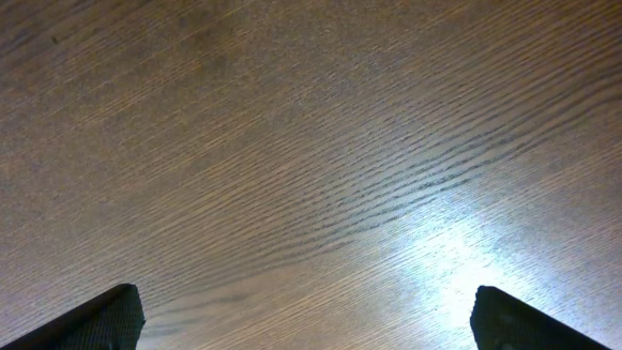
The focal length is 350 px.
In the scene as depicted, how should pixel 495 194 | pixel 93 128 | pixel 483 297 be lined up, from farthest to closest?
pixel 495 194
pixel 93 128
pixel 483 297

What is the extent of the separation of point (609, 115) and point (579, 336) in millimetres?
208

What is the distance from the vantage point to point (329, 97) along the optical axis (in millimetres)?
192

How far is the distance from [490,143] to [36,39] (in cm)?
25.2

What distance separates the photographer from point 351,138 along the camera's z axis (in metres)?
0.200

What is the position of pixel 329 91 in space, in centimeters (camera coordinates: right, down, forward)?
(1.0, -4.6, 19.1)

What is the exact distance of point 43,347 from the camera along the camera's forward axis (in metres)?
0.061

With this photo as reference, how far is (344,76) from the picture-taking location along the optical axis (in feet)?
0.621

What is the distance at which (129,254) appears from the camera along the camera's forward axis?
206 mm

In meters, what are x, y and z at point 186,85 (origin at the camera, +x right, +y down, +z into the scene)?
(-0.066, -0.047, 0.181)

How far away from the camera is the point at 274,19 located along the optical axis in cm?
17.7

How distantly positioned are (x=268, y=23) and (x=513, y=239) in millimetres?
205

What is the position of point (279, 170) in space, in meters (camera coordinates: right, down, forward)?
(-0.018, -0.002, 0.201)

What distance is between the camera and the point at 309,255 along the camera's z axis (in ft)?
0.719

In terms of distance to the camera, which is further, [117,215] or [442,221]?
[442,221]

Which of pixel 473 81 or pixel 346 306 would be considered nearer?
pixel 473 81

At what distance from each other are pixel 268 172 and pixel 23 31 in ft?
0.460

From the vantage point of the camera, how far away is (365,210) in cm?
21.4

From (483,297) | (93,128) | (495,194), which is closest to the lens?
(483,297)

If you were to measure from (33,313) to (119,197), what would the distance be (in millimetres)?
98

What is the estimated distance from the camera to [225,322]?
22.7 cm

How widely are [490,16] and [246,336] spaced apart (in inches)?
9.60
